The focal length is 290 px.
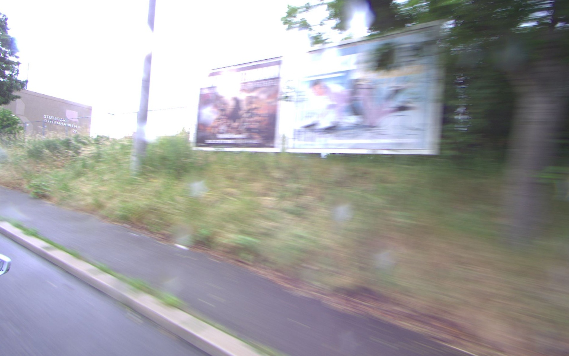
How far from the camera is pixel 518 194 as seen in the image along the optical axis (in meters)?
4.14

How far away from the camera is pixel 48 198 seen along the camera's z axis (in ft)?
28.1

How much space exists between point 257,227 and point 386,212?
2.33 meters

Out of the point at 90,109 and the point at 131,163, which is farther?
the point at 90,109

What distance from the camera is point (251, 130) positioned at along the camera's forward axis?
911cm

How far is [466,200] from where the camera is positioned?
5374 mm

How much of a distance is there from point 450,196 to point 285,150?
4415 millimetres

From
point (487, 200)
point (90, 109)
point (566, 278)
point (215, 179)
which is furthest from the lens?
point (90, 109)

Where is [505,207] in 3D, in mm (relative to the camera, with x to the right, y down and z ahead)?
(3801, 352, 5053)

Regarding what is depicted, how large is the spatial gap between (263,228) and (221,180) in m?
2.59

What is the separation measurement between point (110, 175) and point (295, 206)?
6.13m

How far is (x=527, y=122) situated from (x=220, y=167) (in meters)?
6.45

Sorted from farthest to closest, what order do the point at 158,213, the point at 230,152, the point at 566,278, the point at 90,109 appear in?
1. the point at 90,109
2. the point at 230,152
3. the point at 158,213
4. the point at 566,278

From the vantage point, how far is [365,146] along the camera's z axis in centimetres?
719

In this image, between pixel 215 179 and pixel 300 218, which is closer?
pixel 300 218

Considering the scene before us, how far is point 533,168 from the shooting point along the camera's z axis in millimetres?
4001

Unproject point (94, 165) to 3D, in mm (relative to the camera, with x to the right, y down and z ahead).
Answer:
(-6481, -652, 9924)

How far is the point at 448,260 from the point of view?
4157 mm

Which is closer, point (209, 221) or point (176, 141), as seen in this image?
point (209, 221)

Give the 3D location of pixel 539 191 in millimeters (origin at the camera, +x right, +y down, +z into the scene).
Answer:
(3470, 74, 3994)

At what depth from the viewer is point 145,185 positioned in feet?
25.3

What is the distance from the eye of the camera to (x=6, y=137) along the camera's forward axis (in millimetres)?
18157

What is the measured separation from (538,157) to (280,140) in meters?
5.87
